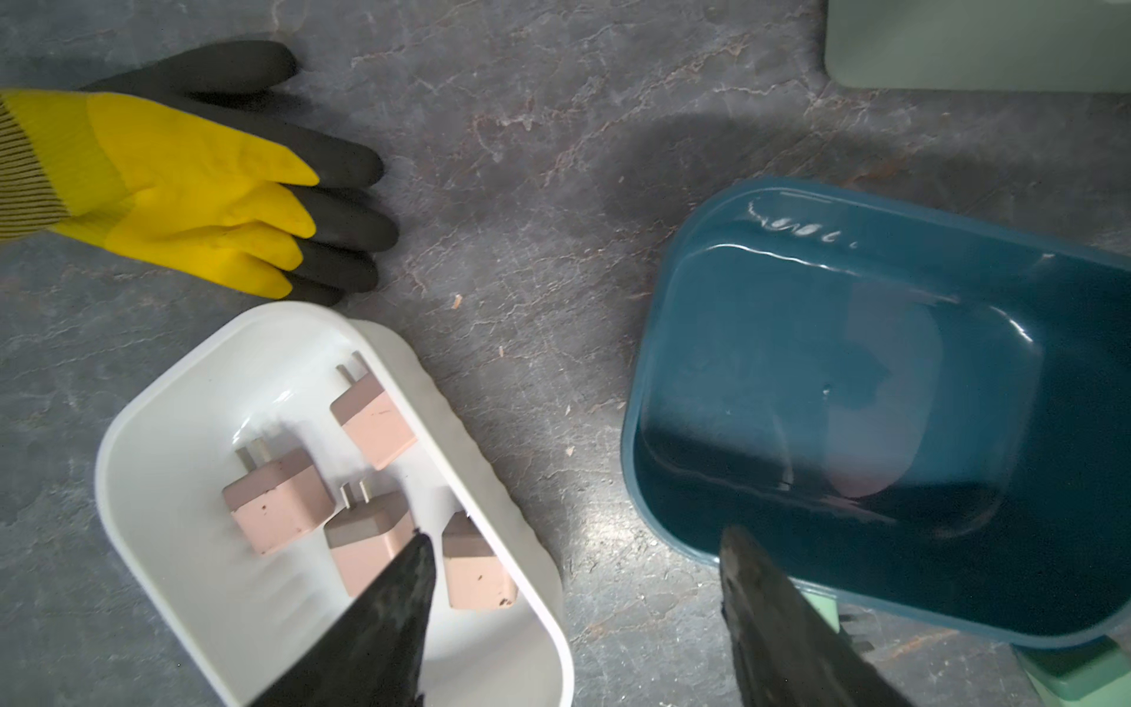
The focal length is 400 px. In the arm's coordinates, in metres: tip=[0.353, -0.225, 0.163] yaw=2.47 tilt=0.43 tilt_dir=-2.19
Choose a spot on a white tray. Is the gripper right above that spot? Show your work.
White tray: pixel (249, 610)
Spot straight below the gripper: (575, 423)
Gap right in the image ≈ -0.184 m
Gap up in the image ≈ -0.093 m
Image right, in the arm's axes = (cos(yaw), sin(yaw)) = (cos(2.47), sin(2.47)) = (-0.783, 0.622)
Image up, in the arm's axes = (-sin(yaw), cos(yaw)) = (-0.622, -0.783)
Move = gap right × image right + gap up × image up = -0.184 × (-0.783, 0.622) + (-0.093) × (-0.622, -0.783) = (0.202, -0.042) m
New position = tip + move = (0.353, -0.225) + (0.202, -0.042) = (0.555, -0.267) m
Length of the move = √(0.202² + (-0.042)²) = 0.206 m
Lined up (within 0.02 m)? 0.206 ≥ 0.02, so no
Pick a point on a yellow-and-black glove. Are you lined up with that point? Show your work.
Yellow-and-black glove: pixel (182, 182)
Spot straight below the gripper: (575, 423)
Gap right in the image ≈ -0.220 m
Gap up in the image ≈ 0.133 m
Image right, in the arm's axes = (cos(yaw), sin(yaw)) = (cos(2.47), sin(2.47)) = (-0.783, 0.622)
Image up, in the arm's axes = (-sin(yaw), cos(yaw)) = (-0.622, -0.783)
Move = gap right × image right + gap up × image up = -0.220 × (-0.783, 0.622) + 0.133 × (-0.622, -0.783) = (0.090, -0.241) m
New position = tip + move = (0.353, -0.225) + (0.090, -0.241) = (0.443, -0.466) m
Length of the move = √(0.090² + (-0.241)²) = 0.257 m
Lined up (within 0.02 m)? 0.257 ≥ 0.02, so no
